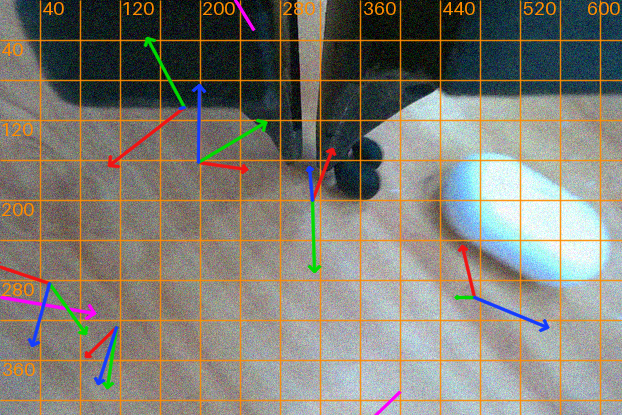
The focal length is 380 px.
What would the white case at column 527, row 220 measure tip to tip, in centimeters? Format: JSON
{"value_cm": 7}
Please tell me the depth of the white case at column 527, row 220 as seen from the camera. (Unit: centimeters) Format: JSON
{"value_cm": 14}
